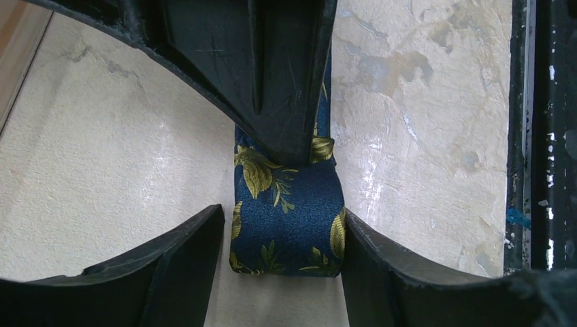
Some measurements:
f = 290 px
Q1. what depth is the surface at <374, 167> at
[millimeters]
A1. 166 mm or so.

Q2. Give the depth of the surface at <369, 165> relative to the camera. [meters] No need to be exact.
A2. About 0.17 m from the camera.

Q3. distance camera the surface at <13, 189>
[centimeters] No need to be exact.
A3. Looks like 15 cm.

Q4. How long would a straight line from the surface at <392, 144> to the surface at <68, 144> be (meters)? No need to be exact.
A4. It comes to 0.18 m.

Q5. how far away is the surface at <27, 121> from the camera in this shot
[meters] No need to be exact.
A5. About 0.16 m.

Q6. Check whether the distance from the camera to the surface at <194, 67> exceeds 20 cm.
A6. No

